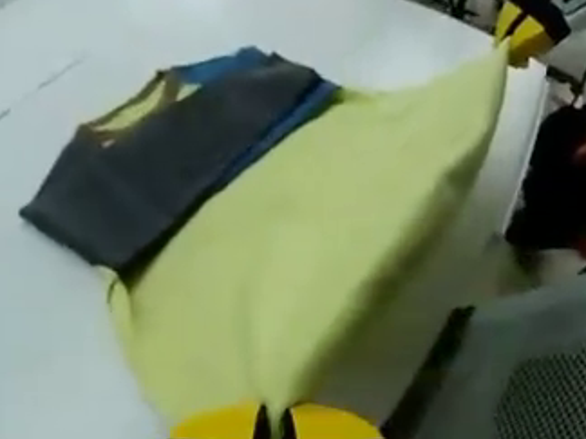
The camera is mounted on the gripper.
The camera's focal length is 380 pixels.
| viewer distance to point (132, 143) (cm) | 35.4 |
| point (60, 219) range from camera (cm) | 29.6 |
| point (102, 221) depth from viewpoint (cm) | 29.5 |
